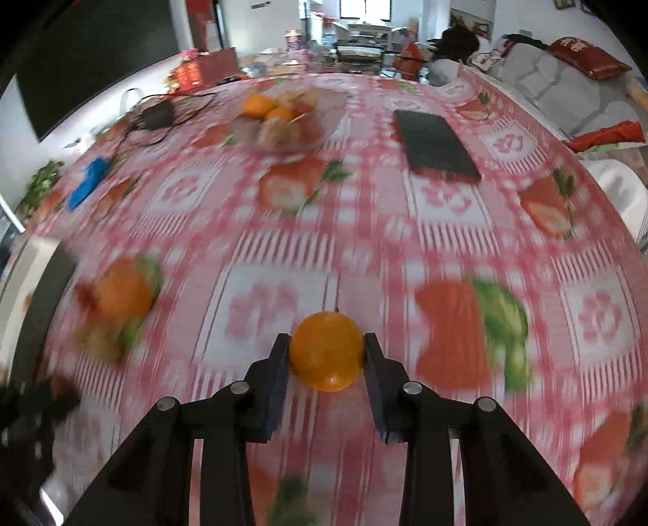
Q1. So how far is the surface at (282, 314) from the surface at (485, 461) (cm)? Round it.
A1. 12 cm

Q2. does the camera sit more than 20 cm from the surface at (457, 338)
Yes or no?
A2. No

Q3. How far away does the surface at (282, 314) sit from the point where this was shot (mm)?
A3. 138 mm

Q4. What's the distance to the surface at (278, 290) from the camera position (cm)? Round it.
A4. 15 cm

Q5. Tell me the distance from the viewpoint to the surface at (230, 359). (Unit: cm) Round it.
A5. 12 cm

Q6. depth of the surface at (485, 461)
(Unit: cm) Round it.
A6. 4 cm

